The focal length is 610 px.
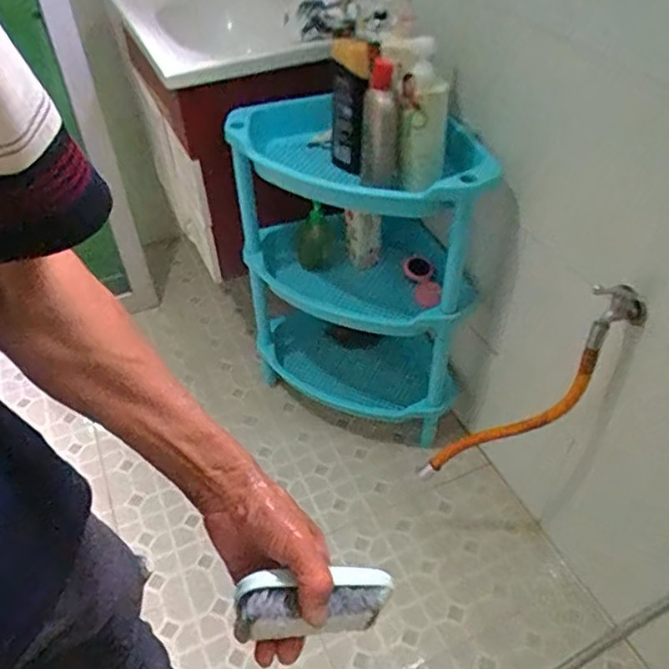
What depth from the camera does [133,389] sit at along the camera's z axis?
434 mm

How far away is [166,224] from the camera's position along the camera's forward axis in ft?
6.353

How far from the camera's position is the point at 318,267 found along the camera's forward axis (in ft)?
4.336

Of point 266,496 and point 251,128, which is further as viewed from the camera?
point 251,128

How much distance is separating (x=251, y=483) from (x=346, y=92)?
0.770m

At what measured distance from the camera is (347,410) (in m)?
1.436

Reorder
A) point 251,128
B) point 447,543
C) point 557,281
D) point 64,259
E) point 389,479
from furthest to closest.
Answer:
point 389,479, point 447,543, point 251,128, point 557,281, point 64,259

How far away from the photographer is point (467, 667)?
1118 mm

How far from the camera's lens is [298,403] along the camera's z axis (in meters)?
1.551

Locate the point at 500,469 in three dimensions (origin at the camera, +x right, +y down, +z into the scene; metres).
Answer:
(0.370, 0.299, 1.352)

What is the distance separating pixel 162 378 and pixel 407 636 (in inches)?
36.78

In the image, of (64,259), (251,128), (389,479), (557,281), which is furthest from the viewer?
(389,479)

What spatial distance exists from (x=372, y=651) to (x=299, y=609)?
0.811 m

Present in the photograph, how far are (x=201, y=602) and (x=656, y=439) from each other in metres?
0.903

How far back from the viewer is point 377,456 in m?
1.480

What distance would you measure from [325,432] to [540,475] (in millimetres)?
499

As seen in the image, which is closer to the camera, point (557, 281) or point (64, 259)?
point (64, 259)

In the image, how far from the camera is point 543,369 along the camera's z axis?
1.148 m

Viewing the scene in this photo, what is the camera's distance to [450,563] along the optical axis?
126.0cm

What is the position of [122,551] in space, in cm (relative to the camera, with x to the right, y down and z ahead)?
(-20.3, 20.7, 58.0)

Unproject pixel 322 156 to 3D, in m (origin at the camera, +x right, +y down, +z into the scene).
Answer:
(-0.023, -0.334, 1.140)

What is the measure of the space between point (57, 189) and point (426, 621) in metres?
1.110

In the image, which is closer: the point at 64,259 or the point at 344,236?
the point at 64,259
